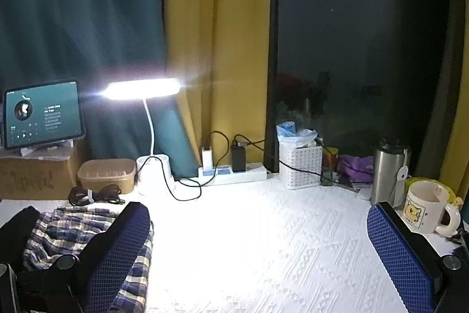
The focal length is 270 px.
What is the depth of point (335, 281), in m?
0.395
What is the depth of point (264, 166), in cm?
79.2
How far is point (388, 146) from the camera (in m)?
0.530
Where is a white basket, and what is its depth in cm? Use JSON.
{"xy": [306, 157], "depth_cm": 68.0}
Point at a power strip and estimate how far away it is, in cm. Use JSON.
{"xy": [255, 171], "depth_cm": 74.6}
